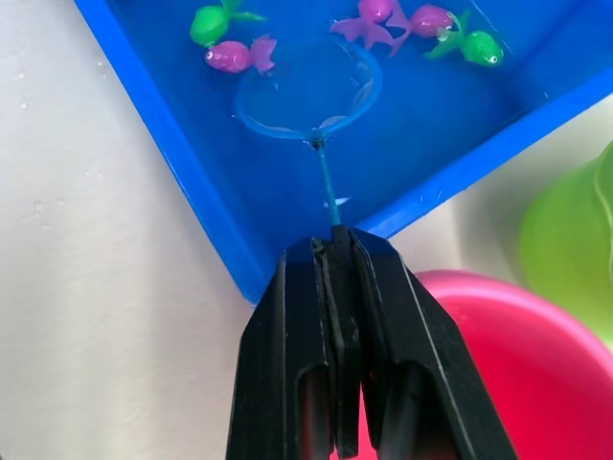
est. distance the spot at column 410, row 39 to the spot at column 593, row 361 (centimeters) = 18.2
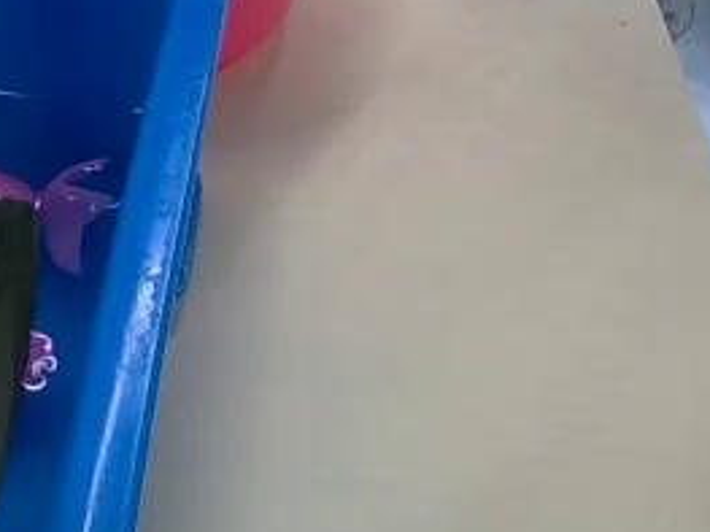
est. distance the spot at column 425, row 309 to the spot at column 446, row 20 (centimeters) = 12.5
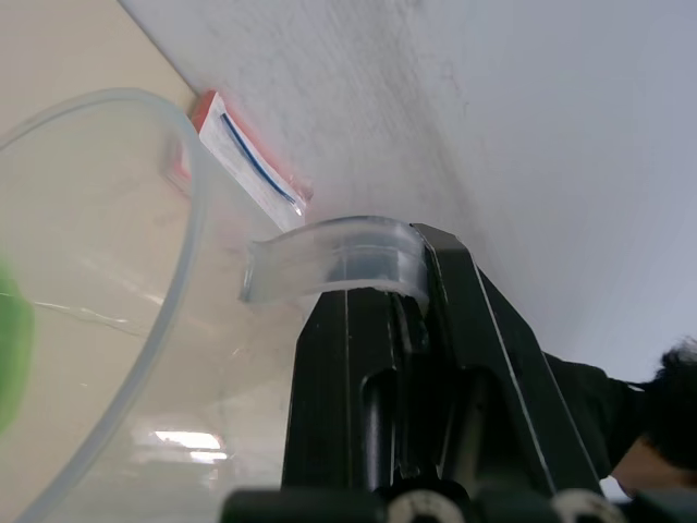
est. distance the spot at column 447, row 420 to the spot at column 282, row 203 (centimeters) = 57.8
